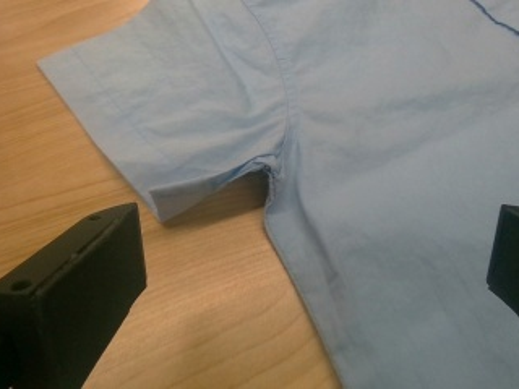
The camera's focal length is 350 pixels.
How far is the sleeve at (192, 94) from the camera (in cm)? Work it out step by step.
Actual size ≈ 11.1 cm
Edge pixels: (98, 145), (271, 53)
Apparent size = sqrt((271 - 98)^2 + (145 - 53)^2) = 196 px
Depth = focal length * actual size / apparent size = 350 * 11.1 / 196 = 19.8 cm
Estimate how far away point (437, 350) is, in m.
0.134
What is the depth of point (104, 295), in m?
0.074
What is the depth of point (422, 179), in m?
0.172
